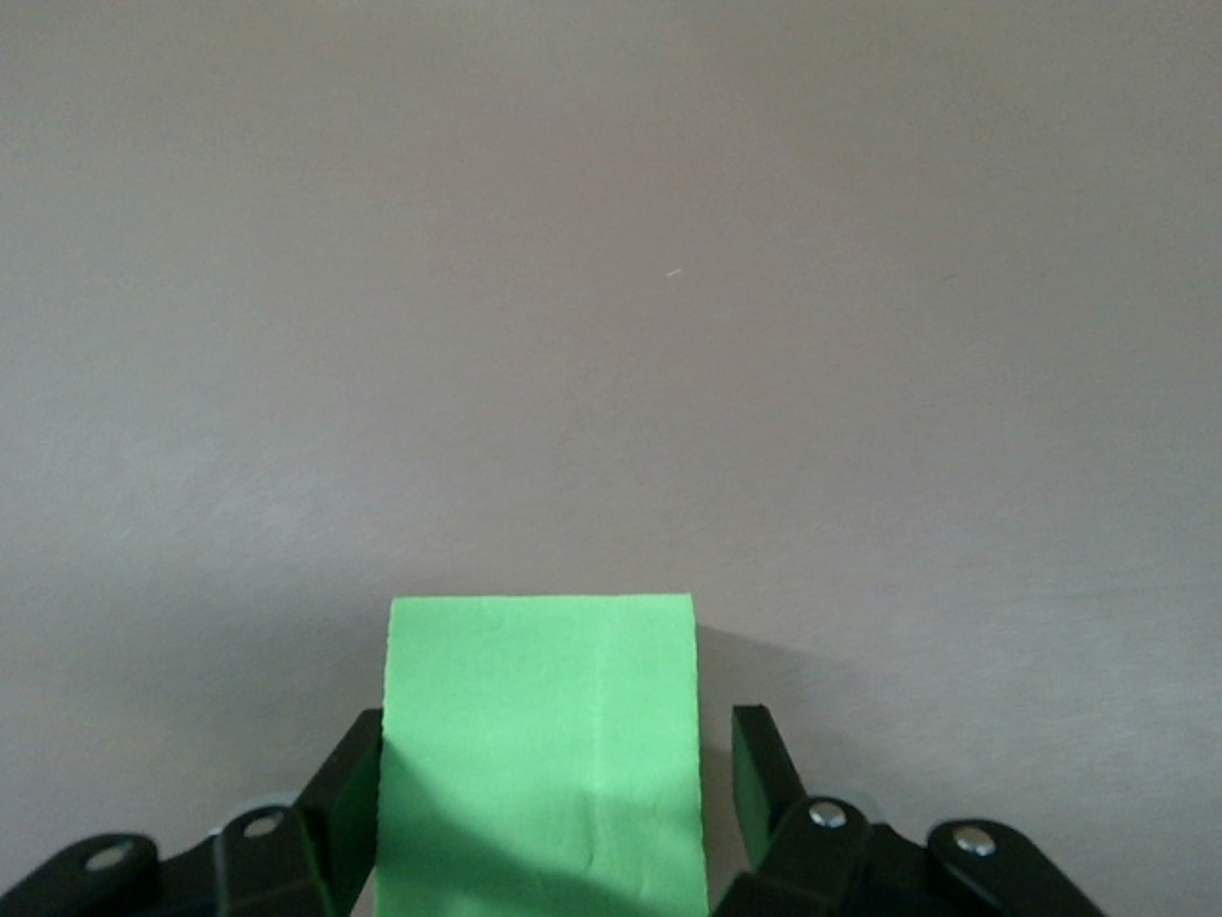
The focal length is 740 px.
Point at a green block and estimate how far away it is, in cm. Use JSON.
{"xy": [541, 721], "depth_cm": 14.0}
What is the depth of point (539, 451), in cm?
21.3
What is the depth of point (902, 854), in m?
0.11
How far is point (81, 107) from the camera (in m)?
0.27
